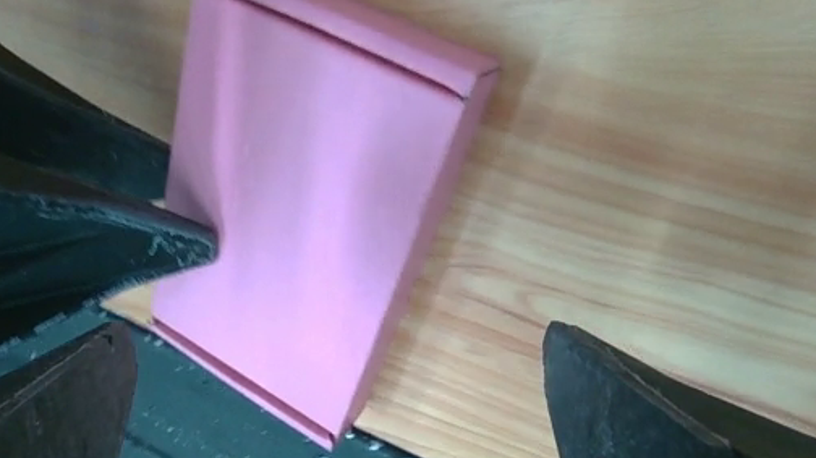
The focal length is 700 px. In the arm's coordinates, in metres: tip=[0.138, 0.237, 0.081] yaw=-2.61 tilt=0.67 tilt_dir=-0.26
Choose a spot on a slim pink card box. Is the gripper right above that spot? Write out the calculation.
Slim pink card box: pixel (332, 99)
Spot straight below the gripper: (402, 266)
Offset right in the picture ≈ -0.020 m
Offset up in the picture ≈ 0.043 m
Picture right, in the arm's axes = (cos(yaw), sin(yaw)) = (cos(-2.61), sin(-2.61)) = (-0.862, -0.507)
Picture up, in the arm's axes = (-sin(yaw), cos(yaw)) = (0.507, -0.862)
Move = offset right * picture right + offset up * picture up = -0.020 * (-0.862, -0.507) + 0.043 * (0.507, -0.862) = (0.039, -0.027) m
Target = tip + move = (0.138, 0.237) + (0.039, -0.027) = (0.177, 0.210) m
Length of the move = sqrt(0.039^2 + (-0.027)^2) = 0.047 m
Lined up (within 0.02 m)? 0.047 >= 0.02, so no
